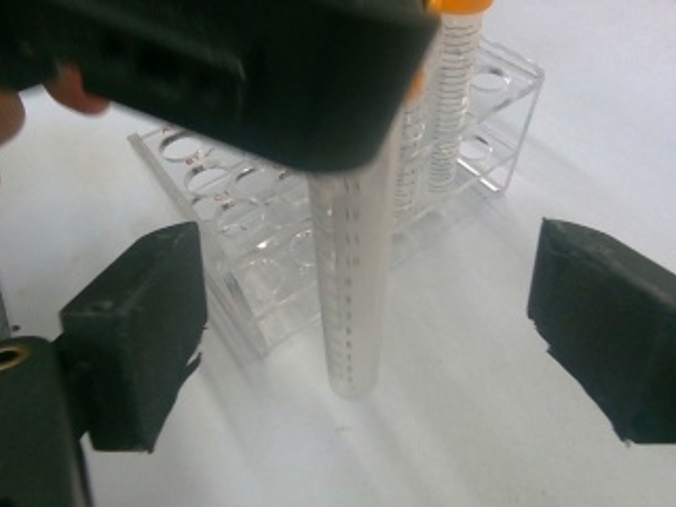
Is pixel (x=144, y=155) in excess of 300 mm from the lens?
no
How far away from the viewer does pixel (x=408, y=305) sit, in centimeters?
21.0 cm
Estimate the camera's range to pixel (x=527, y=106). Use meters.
0.288 m
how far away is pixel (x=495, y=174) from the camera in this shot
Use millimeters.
254 mm
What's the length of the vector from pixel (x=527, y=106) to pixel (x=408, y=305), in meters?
0.165 m
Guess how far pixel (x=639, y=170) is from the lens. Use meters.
0.251 m
